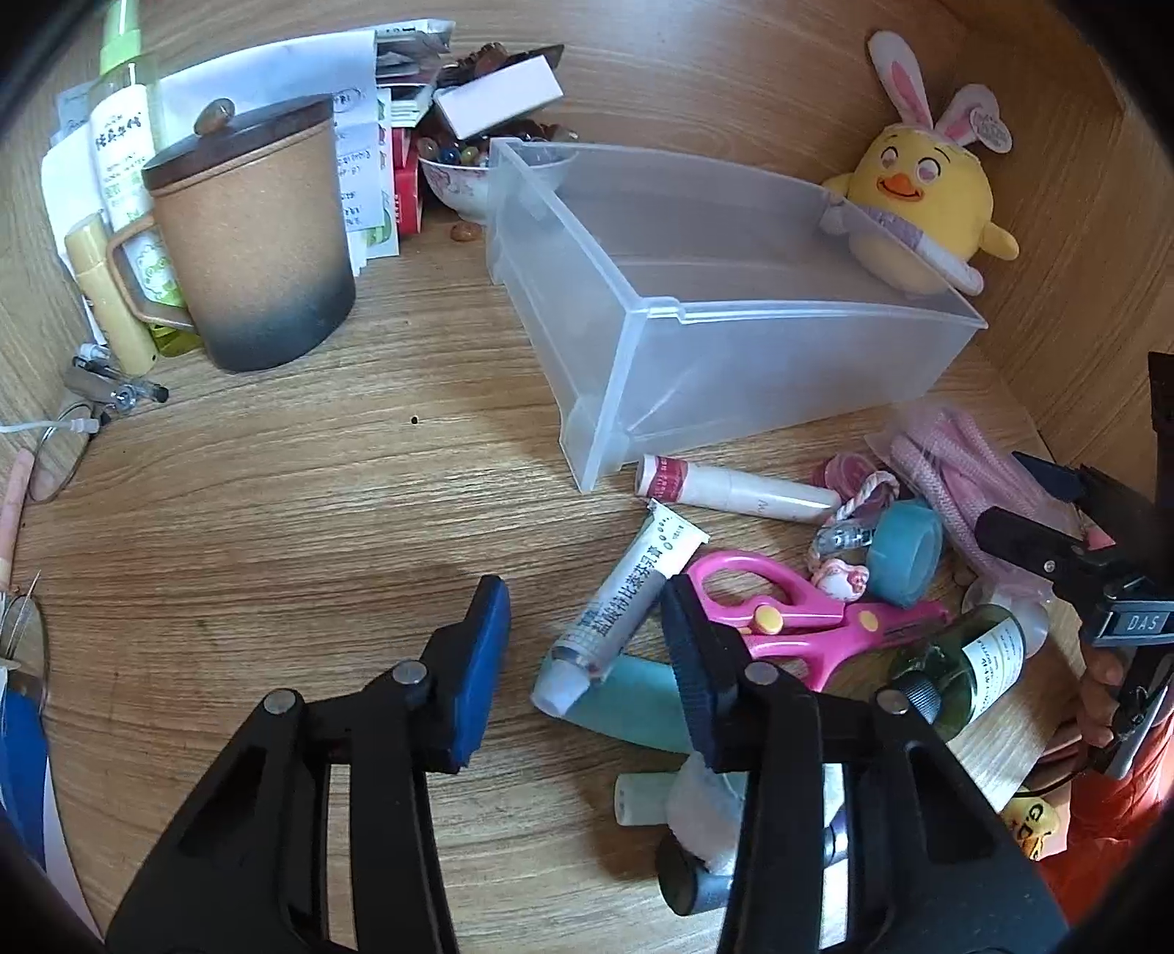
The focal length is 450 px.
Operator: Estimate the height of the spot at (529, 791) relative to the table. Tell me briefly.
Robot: Measured up from the table, the spot at (529, 791) is at 0.0 cm.
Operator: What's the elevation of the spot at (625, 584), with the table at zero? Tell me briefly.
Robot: The spot at (625, 584) is 1.6 cm above the table.
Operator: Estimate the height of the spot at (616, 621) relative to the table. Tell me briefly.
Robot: Relative to the table, the height of the spot at (616, 621) is 1.7 cm.
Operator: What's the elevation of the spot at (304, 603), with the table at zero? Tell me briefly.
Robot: The spot at (304, 603) is 0.0 cm above the table.
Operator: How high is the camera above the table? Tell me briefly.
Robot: The lens's height over the table is 13.4 cm.
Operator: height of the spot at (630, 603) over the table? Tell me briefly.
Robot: Measured up from the table, the spot at (630, 603) is at 1.7 cm.
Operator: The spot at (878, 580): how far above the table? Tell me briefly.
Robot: Measured up from the table, the spot at (878, 580) is at 1.7 cm.
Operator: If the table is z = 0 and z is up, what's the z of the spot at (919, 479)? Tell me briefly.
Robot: Relative to the table, the height of the spot at (919, 479) is 2.5 cm.
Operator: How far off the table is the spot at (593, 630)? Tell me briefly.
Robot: Measured up from the table, the spot at (593, 630) is at 1.7 cm.
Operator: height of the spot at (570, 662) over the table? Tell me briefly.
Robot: Measured up from the table, the spot at (570, 662) is at 1.6 cm.
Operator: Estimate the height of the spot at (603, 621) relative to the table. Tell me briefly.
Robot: Relative to the table, the height of the spot at (603, 621) is 1.7 cm.
